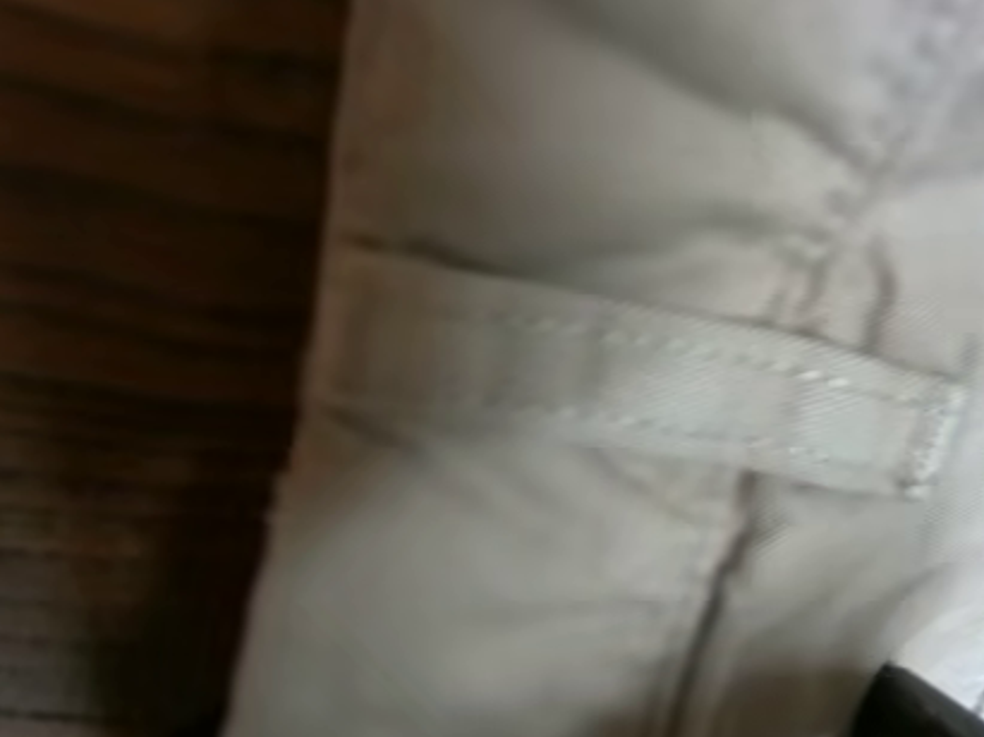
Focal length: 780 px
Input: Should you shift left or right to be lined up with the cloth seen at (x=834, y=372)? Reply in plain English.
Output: Horizontally, the cloth seen at (x=834, y=372) is offset from the gripper to the right.
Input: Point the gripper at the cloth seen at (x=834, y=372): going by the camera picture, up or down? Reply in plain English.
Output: In image space, the end effector points at the cloth seen at (x=834, y=372) after moving up.
